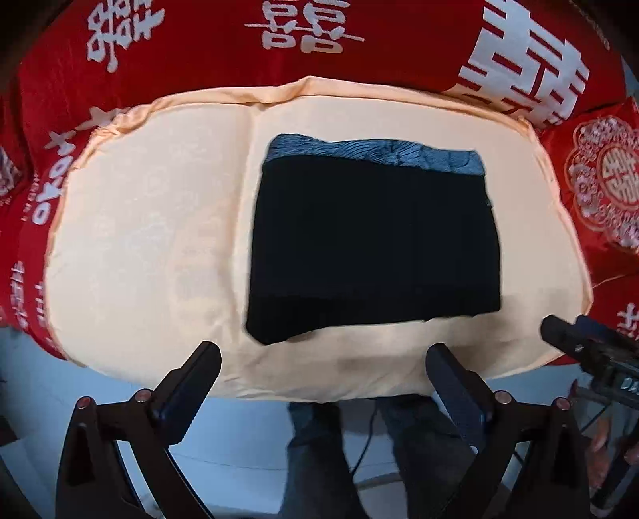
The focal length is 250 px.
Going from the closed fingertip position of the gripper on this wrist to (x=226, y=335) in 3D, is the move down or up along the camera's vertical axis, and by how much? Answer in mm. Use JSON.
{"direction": "down", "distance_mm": 47}

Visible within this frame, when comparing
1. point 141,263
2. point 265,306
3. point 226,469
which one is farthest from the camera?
point 226,469

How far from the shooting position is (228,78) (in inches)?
12.36

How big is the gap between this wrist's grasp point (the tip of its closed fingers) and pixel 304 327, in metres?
0.09

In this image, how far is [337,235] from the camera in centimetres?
21.8

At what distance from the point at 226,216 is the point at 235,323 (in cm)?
14.4

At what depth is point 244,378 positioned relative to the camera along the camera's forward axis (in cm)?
29.6

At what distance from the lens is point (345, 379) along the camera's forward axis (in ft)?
0.96

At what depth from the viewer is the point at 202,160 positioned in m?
0.32

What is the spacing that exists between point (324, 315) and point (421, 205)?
144 millimetres

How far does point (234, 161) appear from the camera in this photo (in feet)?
1.07

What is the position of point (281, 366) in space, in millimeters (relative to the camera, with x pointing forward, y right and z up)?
(289, -49, -119)

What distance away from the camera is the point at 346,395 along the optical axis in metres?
0.31

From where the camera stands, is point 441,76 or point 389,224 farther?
point 441,76

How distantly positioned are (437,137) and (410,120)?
5.3 centimetres

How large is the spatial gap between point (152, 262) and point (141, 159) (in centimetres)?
19.7

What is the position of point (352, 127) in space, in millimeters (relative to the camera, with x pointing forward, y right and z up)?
(330, 49, 221)

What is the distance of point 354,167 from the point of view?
226 millimetres

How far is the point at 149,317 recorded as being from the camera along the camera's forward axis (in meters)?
0.27

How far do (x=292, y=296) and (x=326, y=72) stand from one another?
1.244 ft

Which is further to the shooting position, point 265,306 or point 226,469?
point 226,469

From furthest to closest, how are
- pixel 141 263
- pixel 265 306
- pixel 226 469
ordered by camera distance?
pixel 226 469, pixel 141 263, pixel 265 306

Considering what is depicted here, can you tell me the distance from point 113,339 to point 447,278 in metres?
0.45

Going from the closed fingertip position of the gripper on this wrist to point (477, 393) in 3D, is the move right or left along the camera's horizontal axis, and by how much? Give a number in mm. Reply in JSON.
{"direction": "right", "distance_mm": 56}

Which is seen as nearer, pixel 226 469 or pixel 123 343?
pixel 123 343

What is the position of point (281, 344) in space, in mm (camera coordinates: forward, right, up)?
(286, -48, -88)

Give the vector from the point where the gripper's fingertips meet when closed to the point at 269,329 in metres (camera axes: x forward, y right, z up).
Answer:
(0.090, -0.047, -0.019)
